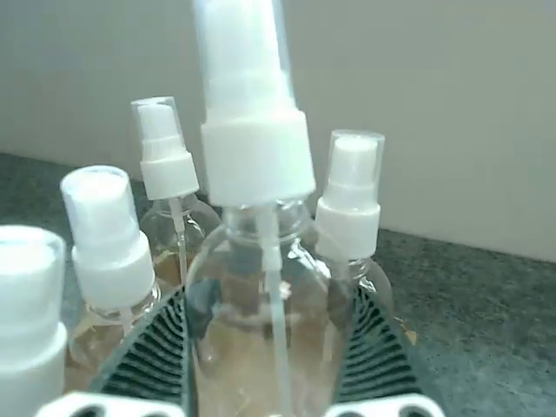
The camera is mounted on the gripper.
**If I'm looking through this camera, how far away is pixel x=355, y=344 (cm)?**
Its depth is about 9.5 centimeters.

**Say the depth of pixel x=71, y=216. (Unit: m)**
0.112 meters, roughly.

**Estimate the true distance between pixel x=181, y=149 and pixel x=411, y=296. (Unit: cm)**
Roughly 18.7 centimeters.

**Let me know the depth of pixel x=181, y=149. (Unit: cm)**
The depth is 16.7 centimeters.

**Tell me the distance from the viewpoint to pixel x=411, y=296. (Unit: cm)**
27.0 centimeters.

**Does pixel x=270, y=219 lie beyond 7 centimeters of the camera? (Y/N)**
Y.

